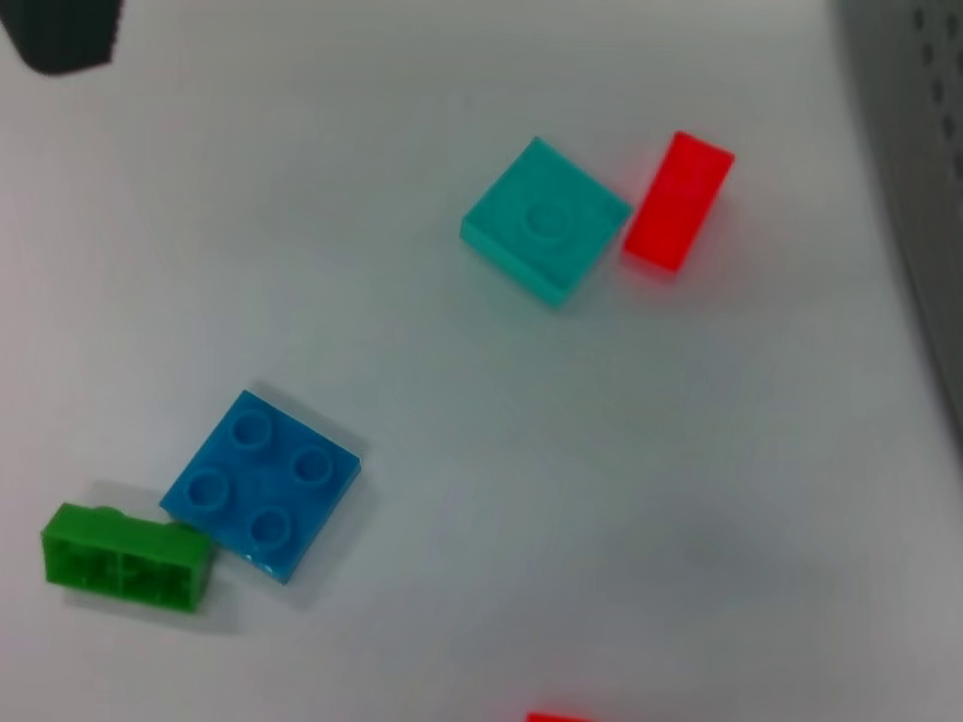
To place the red block seen at (682,200) at the blue block seen at (265,483), the robot would have to move it horizontally to the left in the image.
The translation of the red block seen at (682,200) that puts it where the teal block seen at (546,221) is, in camera coordinates, is 1.3 inches left, 0.2 inches down and 0.0 inches forward.
Toward the blue block seen at (265,483), the red block seen at (682,200) must move in the image in this vertical direction: down.
